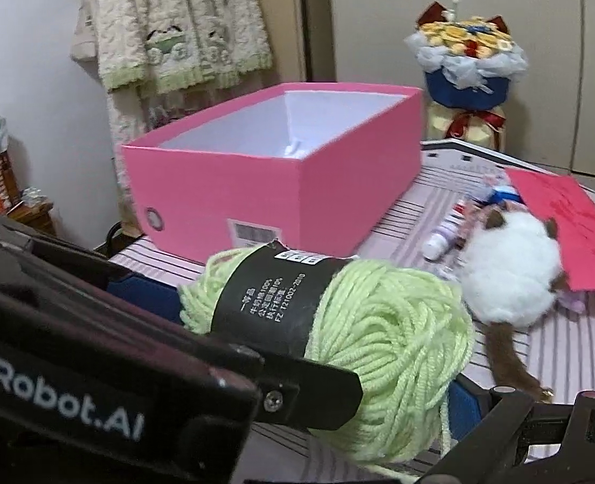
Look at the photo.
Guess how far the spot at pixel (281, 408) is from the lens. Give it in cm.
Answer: 8.4 centimetres
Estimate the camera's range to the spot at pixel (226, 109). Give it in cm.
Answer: 46.8 centimetres
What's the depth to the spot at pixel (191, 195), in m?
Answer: 0.321 metres
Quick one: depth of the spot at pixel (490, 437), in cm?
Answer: 6.6 centimetres
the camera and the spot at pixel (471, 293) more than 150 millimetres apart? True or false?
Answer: True
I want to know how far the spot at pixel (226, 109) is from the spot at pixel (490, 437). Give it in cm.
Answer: 46.7 centimetres
